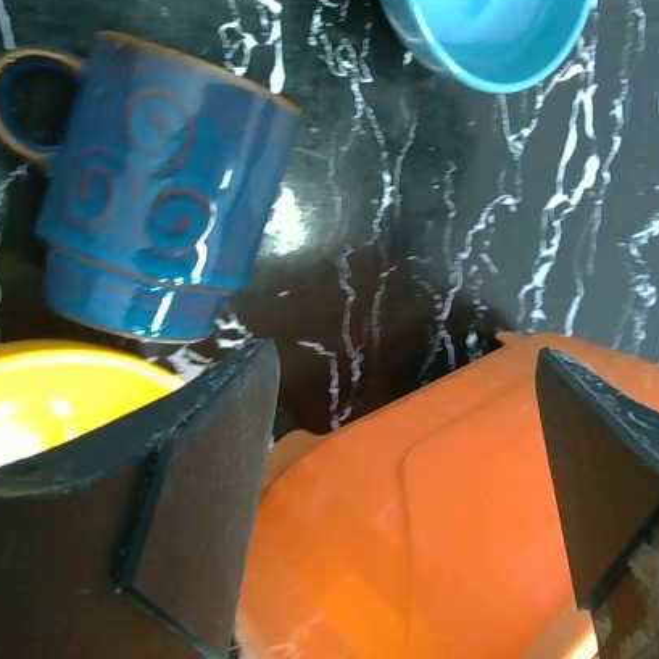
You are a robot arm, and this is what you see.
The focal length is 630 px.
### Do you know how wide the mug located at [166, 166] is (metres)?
about 0.077 meters

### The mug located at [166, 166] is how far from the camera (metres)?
about 0.170 meters

